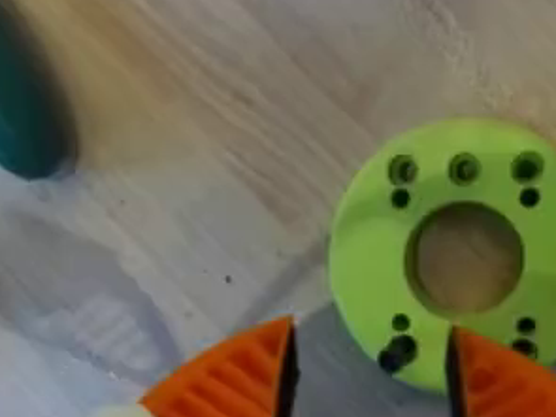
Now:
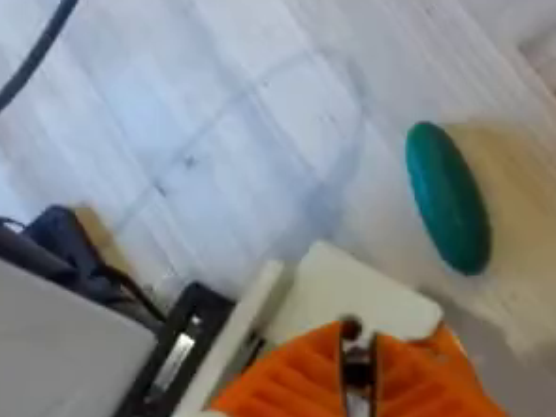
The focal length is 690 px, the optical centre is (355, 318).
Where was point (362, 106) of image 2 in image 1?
out of view
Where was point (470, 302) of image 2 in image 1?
[67, 218]
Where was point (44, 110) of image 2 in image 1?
out of view
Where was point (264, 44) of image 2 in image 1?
out of view
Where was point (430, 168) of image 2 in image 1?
out of view
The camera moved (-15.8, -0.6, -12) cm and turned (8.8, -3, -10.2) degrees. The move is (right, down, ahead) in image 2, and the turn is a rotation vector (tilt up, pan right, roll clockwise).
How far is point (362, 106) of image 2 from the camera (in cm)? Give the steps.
In image 1: out of view, so can't triangulate
Depth ≈ 41.8 cm
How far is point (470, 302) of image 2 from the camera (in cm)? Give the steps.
In image 1: (67, 218)
Lens distortion: small
Corrected for the turn = (67, 218) rotated by (-8.8, 3, 10.2) degrees = (125, 281)
Shift in x = 125 − 470 = -345 px
Pixels from centre = 125 − 355 = -230 px
Depth = (focal length × move right − pixels from centre × move ahead) / shift = (690 × (-15.8) − (-230) × (-12)) / (-345) = (-10902 − 2760) / (-345) = -13662 / (-345) = 39.6 cm
